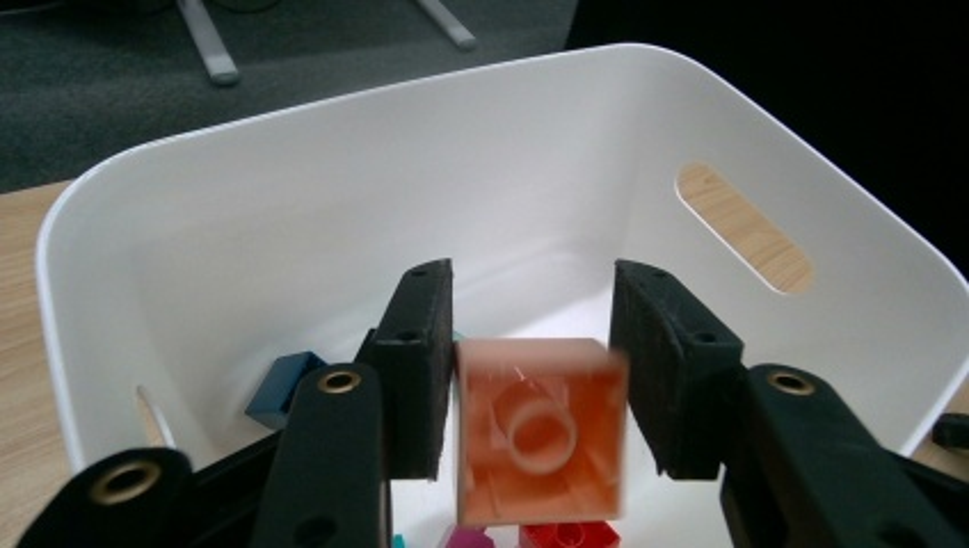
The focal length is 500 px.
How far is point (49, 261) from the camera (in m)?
0.114
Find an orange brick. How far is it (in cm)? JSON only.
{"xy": [542, 437], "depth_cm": 8.6}
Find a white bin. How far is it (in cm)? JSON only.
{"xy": [346, 192], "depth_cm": 19.8}
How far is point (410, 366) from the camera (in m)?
0.075
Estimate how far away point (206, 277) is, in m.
0.184
